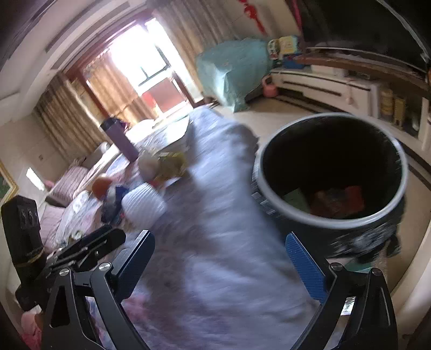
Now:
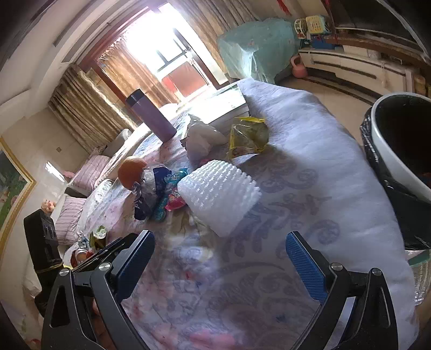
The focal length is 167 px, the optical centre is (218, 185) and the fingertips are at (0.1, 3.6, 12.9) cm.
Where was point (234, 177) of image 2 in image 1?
[152, 196]
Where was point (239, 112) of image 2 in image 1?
[178, 144]
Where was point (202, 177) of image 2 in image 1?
[134, 195]
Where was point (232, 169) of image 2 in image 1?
[153, 190]
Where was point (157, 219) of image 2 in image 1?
[115, 223]
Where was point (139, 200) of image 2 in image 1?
[103, 209]
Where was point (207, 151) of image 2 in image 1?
[153, 174]
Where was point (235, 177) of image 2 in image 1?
[153, 196]
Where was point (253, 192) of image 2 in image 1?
[163, 206]
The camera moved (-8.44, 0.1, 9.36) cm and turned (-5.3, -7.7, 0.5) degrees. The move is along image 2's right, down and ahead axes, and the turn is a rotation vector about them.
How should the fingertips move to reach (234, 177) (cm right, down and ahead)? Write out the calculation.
In image 1: (152, 196)
Lens distortion: too large to triangulate
Estimated depth ≈ 14.7 cm
Right of the camera = (x - centre x) · depth / focal length = (234 - 218) · 14.7 / 167 = 1.4 cm
Down from the camera = (y - centre y) · depth / focal length = (177 - 185) · 14.7 / 167 = -0.7 cm
Offset = (right, down, depth) - fingertips = (1.4, -0.7, 14.7) - (0.1, 3.6, 12.9) = (1.3, -4.3, 1.8) cm
Would the fingertips close on that exact spot? no
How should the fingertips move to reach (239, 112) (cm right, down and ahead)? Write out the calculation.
In image 1: (178, 144)
Lens distortion: too large to triangulate
Estimated depth ≈ 28.5 cm
Right of the camera ≈ 3.8 cm
Down from the camera ≈ -13.4 cm
Offset = (right, down, depth) - fingertips = (3.8, -13.4, 28.5) - (0.1, 3.6, 12.9) = (3.7, -17.0, 15.6) cm
Would the fingertips close on that exact spot? no
